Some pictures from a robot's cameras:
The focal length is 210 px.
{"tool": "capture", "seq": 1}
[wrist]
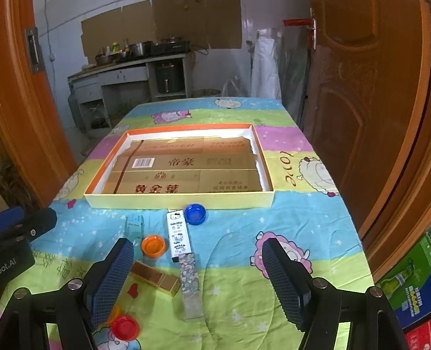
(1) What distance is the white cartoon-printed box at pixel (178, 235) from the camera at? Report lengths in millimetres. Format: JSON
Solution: {"answer_mm": 260}
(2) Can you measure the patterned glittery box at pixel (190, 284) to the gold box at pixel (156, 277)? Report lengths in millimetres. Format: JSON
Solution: {"answer_mm": 40}
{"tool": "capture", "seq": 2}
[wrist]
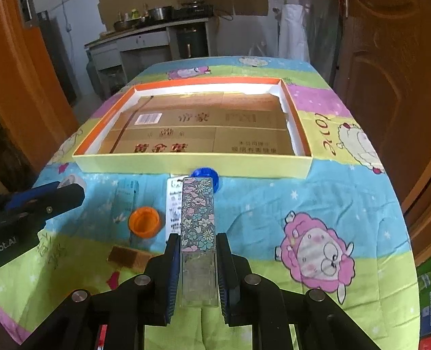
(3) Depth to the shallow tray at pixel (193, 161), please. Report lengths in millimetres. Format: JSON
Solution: {"answer_mm": 221}
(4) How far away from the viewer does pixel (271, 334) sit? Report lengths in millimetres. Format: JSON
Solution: {"answer_mm": 46}
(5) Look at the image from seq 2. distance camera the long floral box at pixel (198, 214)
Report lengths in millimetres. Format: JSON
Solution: {"answer_mm": 119}
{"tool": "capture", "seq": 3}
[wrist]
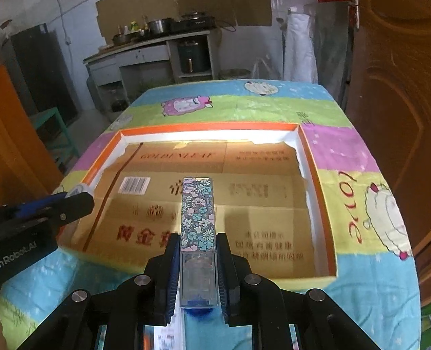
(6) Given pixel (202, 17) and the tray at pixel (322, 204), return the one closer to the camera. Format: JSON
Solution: {"answer": "tray at pixel (322, 204)"}
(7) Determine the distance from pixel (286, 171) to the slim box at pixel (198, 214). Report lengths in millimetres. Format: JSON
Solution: {"answer_mm": 178}
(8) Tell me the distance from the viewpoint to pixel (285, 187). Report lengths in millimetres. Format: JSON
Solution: {"answer_mm": 242}
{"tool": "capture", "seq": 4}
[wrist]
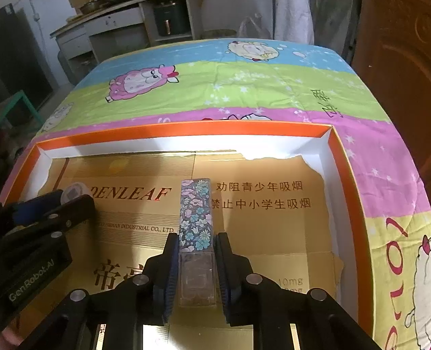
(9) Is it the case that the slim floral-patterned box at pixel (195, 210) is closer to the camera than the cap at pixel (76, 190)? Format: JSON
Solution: {"answer": true}
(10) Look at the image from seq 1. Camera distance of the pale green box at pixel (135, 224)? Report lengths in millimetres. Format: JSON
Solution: {"answer_mm": 276}
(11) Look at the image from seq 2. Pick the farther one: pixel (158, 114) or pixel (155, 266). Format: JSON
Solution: {"answer": "pixel (158, 114)"}
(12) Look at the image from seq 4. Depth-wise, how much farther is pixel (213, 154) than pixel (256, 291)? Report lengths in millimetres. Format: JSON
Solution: {"answer_mm": 107}
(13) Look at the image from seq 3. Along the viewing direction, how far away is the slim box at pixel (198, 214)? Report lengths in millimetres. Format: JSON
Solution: {"answer_mm": 119}
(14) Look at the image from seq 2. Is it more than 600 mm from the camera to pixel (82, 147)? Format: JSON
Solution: {"answer": false}
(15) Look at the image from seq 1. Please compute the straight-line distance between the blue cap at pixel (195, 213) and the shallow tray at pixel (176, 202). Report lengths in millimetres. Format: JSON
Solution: {"answer_mm": 33}
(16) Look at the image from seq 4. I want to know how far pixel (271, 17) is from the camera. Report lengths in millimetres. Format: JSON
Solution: {"answer_mm": 1351}
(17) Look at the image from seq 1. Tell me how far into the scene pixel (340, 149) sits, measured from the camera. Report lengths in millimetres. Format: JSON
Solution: {"answer_mm": 749}
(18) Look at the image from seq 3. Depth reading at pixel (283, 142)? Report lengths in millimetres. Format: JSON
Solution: {"answer_mm": 306}
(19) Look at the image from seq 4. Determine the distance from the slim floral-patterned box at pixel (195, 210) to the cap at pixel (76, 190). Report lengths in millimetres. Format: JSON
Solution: {"answer_mm": 109}
